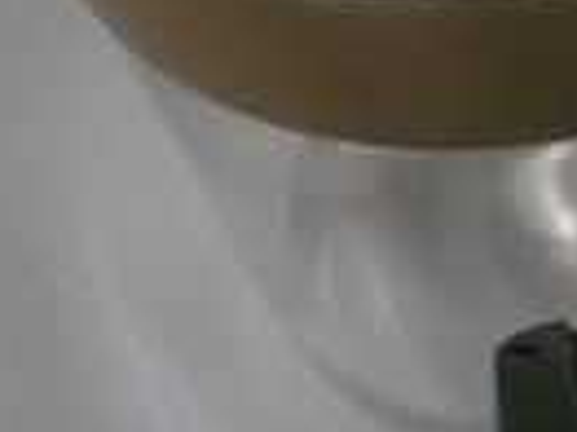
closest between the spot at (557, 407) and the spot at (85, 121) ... the spot at (557, 407)
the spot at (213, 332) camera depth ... 16 cm
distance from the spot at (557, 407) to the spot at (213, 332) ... 8 cm
